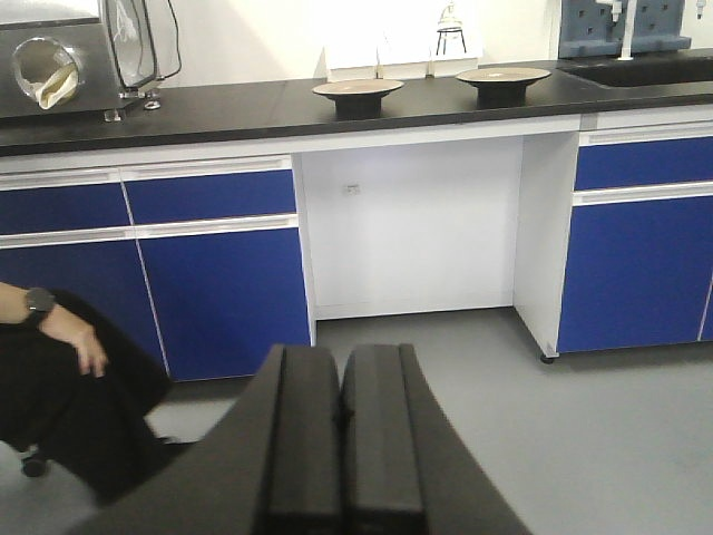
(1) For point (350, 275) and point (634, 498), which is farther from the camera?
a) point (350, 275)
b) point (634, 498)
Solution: a
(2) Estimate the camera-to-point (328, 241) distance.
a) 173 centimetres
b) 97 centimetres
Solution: a
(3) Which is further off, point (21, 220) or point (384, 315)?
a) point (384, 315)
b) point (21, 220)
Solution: a
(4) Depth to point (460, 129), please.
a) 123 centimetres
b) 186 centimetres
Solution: a
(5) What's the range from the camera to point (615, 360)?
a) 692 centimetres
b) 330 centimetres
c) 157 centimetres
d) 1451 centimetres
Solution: c
